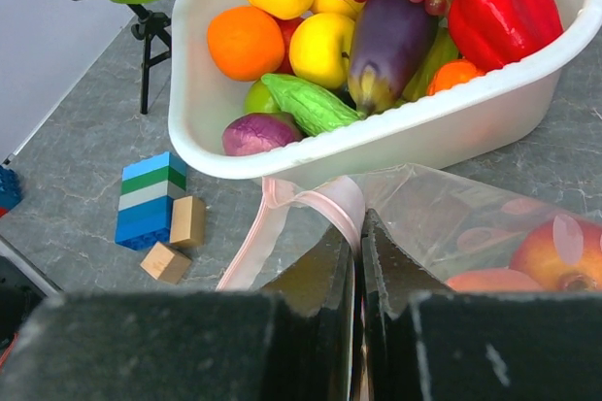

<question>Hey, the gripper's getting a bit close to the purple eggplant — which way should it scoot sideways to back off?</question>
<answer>left</answer>
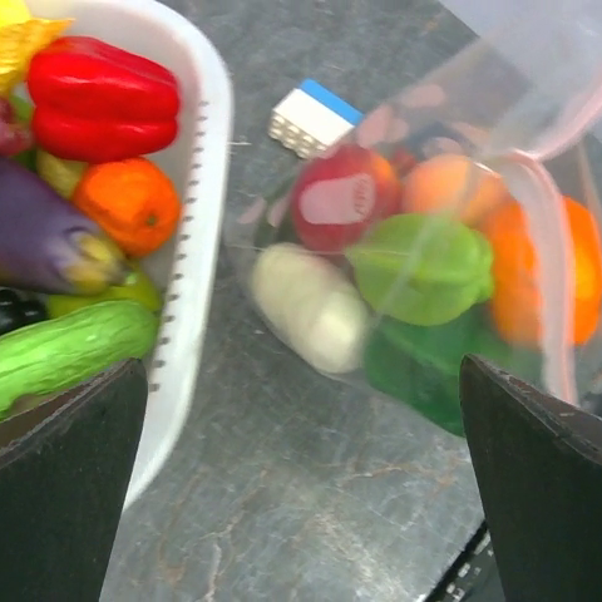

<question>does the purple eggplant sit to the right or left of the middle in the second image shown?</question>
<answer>left</answer>
